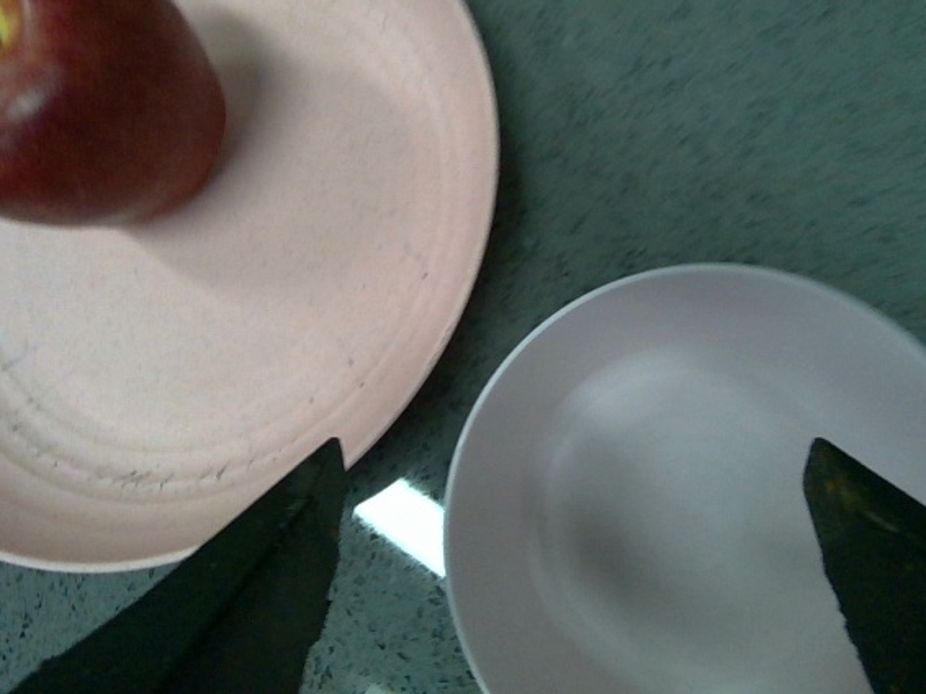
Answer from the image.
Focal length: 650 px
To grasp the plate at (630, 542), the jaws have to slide right.
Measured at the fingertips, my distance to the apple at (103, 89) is 152 millimetres.
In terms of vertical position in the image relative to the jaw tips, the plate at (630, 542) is further down.
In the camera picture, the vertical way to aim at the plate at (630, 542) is down.
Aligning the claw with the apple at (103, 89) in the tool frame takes 112 millimetres left and 36 millimetres up.
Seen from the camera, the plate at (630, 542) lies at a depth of 183 millimetres.
